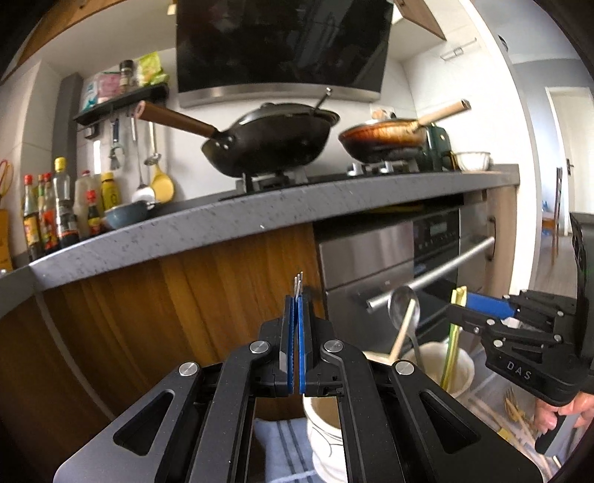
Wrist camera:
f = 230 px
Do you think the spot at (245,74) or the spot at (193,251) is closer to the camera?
spot at (193,251)

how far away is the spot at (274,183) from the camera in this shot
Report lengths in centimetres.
57.1

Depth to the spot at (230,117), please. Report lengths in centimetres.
76.2

